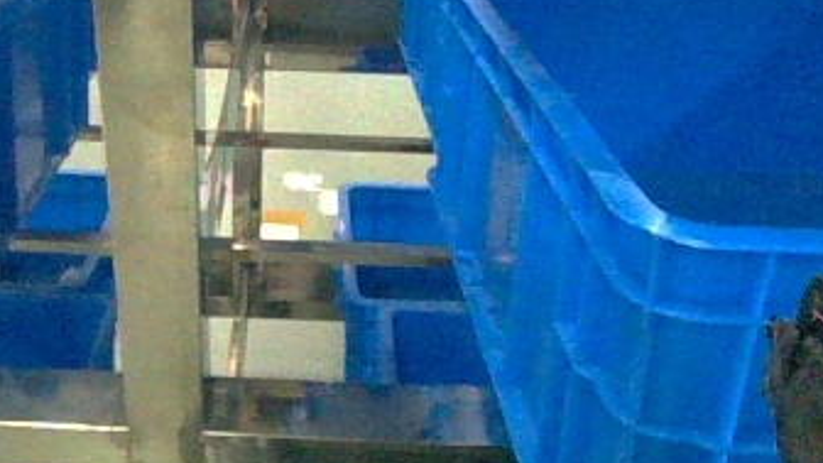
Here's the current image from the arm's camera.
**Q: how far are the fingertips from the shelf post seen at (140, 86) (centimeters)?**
29.6

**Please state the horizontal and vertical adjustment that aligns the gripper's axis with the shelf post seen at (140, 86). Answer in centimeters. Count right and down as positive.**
(-6.3, 12.1)

